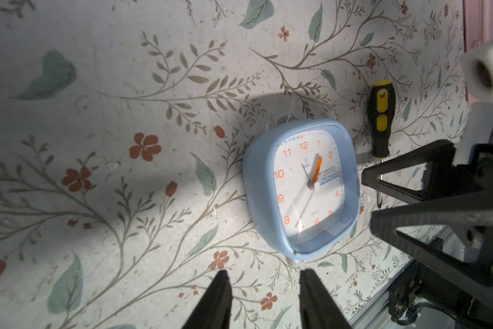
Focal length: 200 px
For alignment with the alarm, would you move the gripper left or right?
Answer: right
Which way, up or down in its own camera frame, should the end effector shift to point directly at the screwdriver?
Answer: up
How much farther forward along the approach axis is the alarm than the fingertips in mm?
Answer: 70 mm
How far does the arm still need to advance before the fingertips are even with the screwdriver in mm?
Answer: 153 mm
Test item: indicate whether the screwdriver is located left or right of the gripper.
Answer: right
